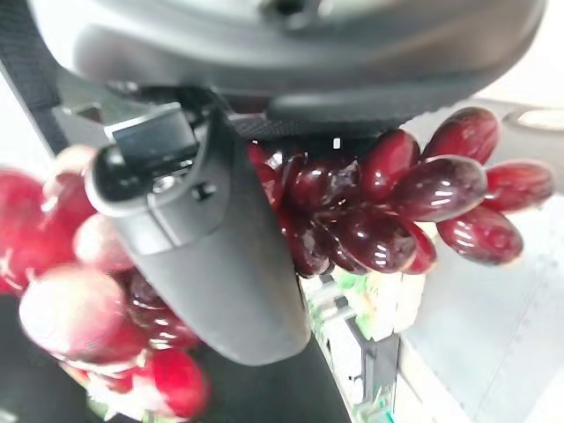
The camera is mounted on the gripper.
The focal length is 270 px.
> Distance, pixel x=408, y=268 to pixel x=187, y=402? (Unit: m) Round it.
0.12
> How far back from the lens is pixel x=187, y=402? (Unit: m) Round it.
0.13
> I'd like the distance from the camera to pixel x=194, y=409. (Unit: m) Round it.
0.13
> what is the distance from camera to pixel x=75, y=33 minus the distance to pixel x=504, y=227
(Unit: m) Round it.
-0.07
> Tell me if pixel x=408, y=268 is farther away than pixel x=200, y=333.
yes
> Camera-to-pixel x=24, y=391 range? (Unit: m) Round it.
0.16
